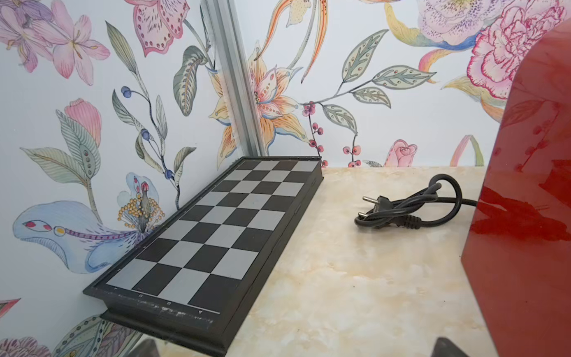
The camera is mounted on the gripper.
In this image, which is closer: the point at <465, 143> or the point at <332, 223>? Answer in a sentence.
The point at <332, 223> is closer.
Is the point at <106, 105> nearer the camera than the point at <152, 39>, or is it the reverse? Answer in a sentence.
It's the point at <106, 105>.
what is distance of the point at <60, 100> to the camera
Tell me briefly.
Maybe 27.9 cm.
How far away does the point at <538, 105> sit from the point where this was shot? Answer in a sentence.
It's about 16.9 cm away.
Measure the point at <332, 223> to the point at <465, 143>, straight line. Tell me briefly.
About 26.8 cm.
